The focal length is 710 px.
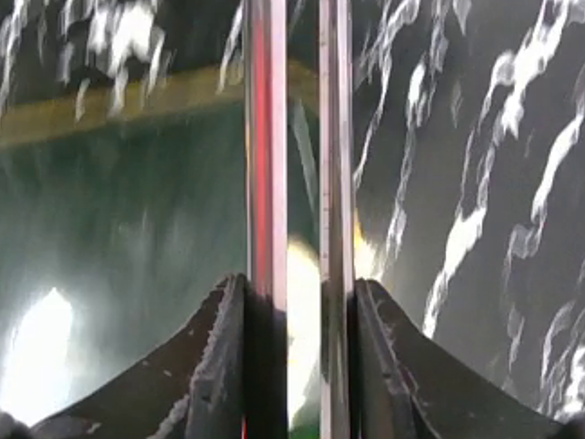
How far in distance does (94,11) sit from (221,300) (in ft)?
0.67

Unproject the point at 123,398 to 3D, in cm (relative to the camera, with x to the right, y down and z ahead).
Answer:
(-2.0, 2.2, 8.6)

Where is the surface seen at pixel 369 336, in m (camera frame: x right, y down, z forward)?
(0.012, 0.018, 0.111)

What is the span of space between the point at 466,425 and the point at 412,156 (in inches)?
11.08

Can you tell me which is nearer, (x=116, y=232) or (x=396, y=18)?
(x=116, y=232)

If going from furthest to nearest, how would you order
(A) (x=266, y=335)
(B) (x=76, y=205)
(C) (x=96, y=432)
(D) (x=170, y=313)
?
(D) (x=170, y=313) > (B) (x=76, y=205) > (A) (x=266, y=335) > (C) (x=96, y=432)

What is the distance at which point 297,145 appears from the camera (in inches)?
10.72

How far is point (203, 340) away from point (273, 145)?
0.126ft

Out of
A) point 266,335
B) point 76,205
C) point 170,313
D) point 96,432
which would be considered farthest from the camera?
point 170,313

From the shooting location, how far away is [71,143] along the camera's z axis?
0.30 m

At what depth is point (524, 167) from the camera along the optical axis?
36.8cm

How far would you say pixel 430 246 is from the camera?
0.36 metres

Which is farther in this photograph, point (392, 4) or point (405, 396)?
point (392, 4)

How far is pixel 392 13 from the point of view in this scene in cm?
33.0

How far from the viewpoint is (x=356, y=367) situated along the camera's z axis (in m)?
0.12

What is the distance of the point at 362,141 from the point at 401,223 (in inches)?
1.84

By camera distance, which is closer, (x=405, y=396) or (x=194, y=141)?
(x=405, y=396)

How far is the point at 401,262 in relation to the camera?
357 millimetres

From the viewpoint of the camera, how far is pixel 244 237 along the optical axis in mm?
325

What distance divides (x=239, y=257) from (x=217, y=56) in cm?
9.1

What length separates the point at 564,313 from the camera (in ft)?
1.29

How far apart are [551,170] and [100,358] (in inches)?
9.71

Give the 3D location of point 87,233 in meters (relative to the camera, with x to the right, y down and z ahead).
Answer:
(-0.087, 0.006, 0.304)
